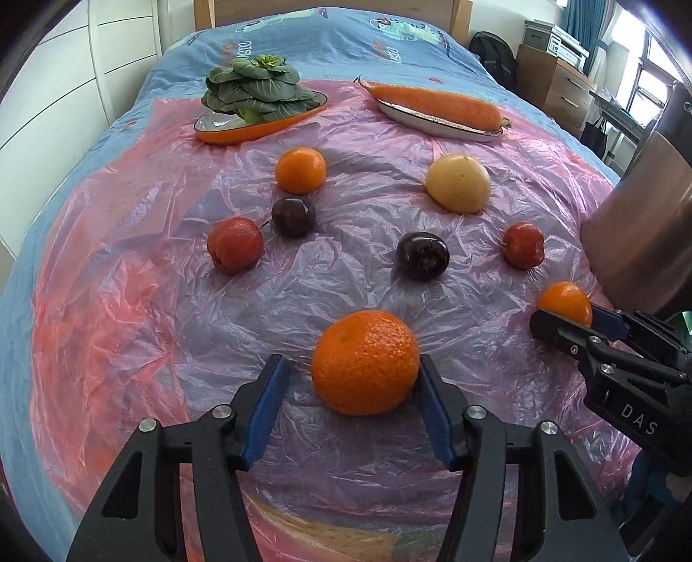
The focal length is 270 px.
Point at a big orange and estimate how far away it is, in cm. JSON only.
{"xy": [366, 358], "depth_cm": 9.3}
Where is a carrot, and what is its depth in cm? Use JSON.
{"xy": [476, 114], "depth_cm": 26.2}
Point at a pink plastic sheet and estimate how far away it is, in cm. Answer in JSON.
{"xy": [140, 330], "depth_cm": 11.0}
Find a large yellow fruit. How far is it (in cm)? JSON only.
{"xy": [457, 180], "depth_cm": 16.8}
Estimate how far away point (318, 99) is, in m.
0.276
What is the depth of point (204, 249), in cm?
14.7
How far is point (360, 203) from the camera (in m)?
0.178
